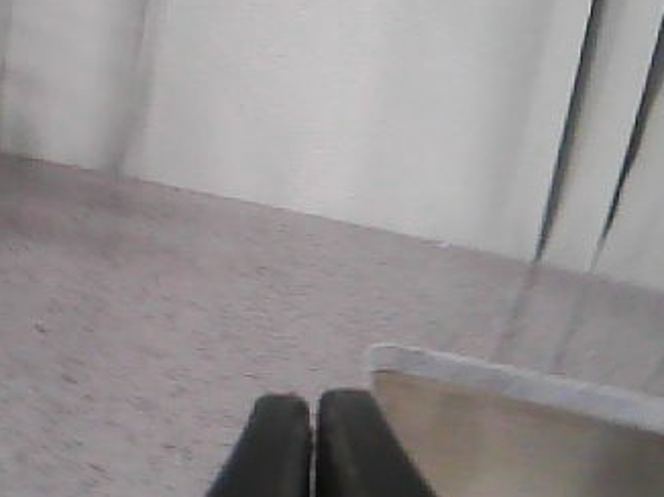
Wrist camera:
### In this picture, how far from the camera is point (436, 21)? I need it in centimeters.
62.6 cm

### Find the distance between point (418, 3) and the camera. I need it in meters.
0.623 m

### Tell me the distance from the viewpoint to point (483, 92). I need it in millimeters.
640 mm

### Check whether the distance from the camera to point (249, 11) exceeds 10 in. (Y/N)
Y

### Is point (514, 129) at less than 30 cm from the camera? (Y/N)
N

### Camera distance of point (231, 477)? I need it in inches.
3.7 in

